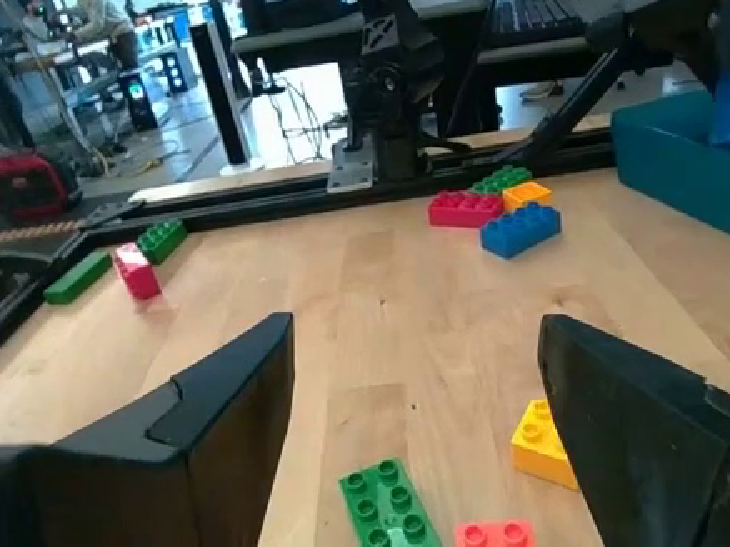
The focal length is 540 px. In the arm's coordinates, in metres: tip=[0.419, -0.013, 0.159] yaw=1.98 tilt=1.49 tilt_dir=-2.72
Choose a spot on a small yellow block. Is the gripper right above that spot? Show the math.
Small yellow block: at (540, 457)
Going straight down, the gripper lands: below the picture
Offset right in the picture: about 0.047 m
Offset up in the picture: about 0.101 m
Picture right, in the arm's axes = (cos(yaw), sin(yaw)) = (cos(1.98), sin(1.98)) = (-0.398, 0.917)
Picture up, in the arm's axes = (-sin(yaw), cos(yaw)) = (-0.917, -0.398)
Move = offset right * picture right + offset up * picture up = 0.047 * (-0.398, 0.917) + 0.101 * (-0.917, -0.398) = (-0.111, 0.003) m
Target = tip + move = (0.419, -0.013) + (-0.111, 0.003) = (0.308, -0.010) m
Distance to move = sqrt((-0.111)^2 + 0.003^2) = 0.111 m
Lined up (within 0.02 m)? 0.111 >= 0.02, so no
